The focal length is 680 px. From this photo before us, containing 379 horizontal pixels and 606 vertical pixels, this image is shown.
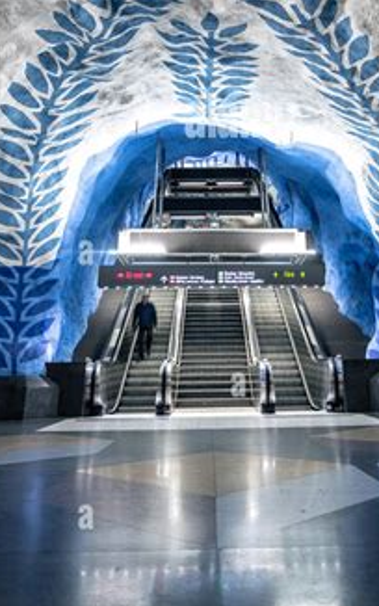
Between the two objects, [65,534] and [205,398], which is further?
[205,398]

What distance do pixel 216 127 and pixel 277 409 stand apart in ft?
16.5

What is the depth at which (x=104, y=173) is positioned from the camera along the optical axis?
12.7 m

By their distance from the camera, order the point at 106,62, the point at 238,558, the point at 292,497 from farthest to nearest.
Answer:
1. the point at 106,62
2. the point at 292,497
3. the point at 238,558

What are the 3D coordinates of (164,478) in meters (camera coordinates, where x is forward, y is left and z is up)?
(4.62, 0.14, -1.07)

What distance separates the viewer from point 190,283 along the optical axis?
1347 centimetres

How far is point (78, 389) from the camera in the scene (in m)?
10.5

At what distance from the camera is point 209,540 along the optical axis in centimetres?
313

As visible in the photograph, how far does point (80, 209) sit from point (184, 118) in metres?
2.43

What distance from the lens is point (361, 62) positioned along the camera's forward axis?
738 centimetres

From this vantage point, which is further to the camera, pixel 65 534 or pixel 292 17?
pixel 292 17

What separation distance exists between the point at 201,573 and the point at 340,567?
511 millimetres

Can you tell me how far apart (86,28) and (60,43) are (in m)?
0.41

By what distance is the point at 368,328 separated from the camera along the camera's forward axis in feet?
47.1

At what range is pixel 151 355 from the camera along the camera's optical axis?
1506 cm

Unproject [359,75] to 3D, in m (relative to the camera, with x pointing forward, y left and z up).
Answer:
(7.63, -2.03, 2.72)

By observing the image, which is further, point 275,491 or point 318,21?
point 318,21

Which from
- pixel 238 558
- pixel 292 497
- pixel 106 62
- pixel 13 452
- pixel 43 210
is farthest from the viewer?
pixel 43 210

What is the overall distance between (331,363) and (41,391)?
14.5ft

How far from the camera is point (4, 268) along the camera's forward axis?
9943 mm

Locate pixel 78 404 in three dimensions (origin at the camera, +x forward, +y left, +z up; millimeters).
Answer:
(10556, 1593, -1394)

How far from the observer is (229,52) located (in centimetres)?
812

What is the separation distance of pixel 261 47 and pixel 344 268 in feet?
27.0
